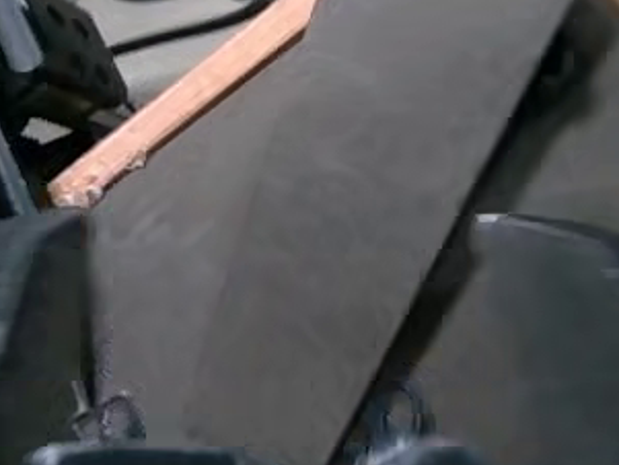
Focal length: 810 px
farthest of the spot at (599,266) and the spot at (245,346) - the spot at (245,346)
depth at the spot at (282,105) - 5.8 inches
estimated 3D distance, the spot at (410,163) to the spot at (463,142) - 0.4 inches
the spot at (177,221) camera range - 6.0 inches
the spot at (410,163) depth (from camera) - 5.4 inches
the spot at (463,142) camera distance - 5.4 inches
